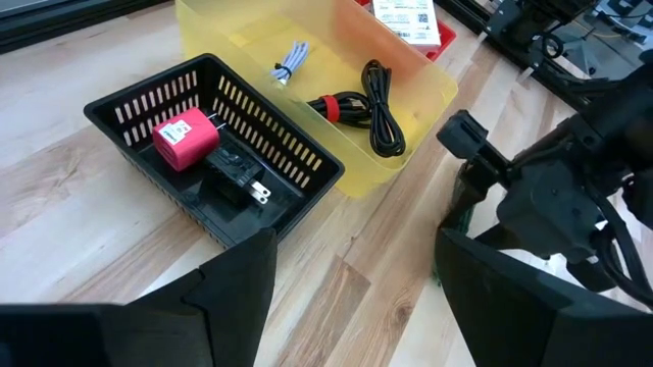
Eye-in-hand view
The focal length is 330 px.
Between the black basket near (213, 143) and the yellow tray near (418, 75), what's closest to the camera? the black basket
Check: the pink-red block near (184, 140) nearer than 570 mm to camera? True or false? true
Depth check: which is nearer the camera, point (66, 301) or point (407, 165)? point (66, 301)
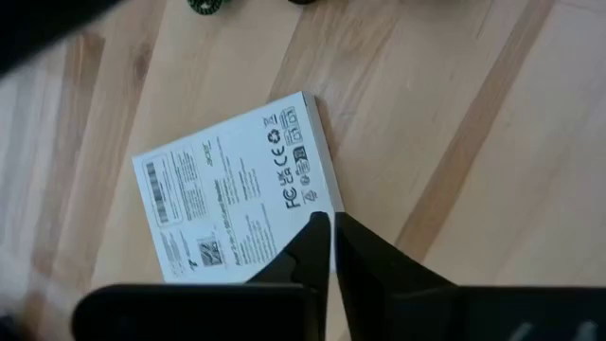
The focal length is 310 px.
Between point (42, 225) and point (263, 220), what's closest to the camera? point (263, 220)
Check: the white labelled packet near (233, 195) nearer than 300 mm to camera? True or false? true
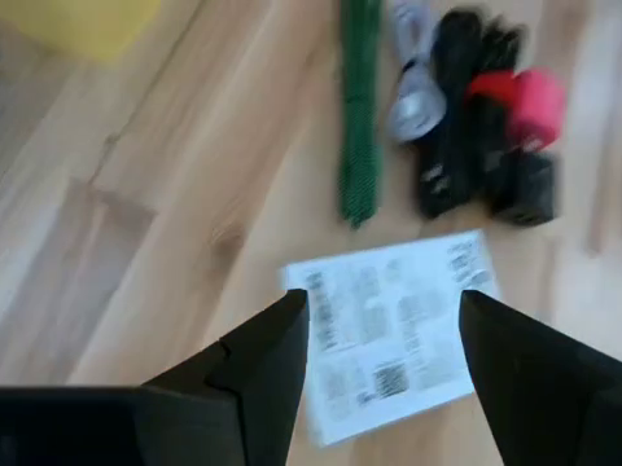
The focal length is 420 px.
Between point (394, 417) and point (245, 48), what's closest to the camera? point (394, 417)
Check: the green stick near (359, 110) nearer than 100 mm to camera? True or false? false
